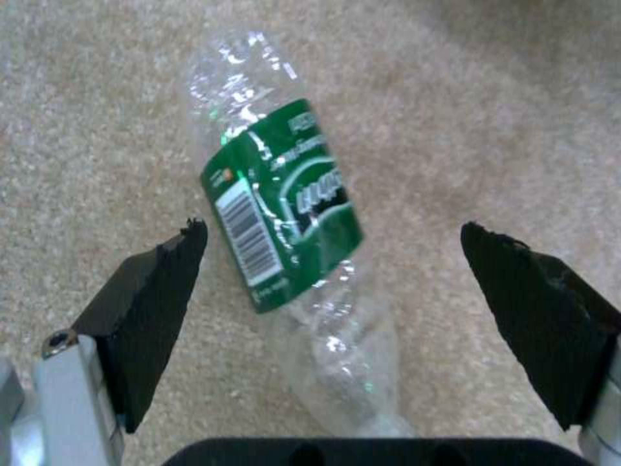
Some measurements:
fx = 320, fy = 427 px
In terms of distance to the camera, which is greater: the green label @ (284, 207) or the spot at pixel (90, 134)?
spot at pixel (90, 134)

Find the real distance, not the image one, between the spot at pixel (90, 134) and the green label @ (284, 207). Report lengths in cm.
11.6

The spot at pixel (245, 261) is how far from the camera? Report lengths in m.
0.135

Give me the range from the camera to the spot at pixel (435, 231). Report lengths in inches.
8.8

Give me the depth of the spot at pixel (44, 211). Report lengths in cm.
15.6

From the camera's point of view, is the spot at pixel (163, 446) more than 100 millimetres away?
yes

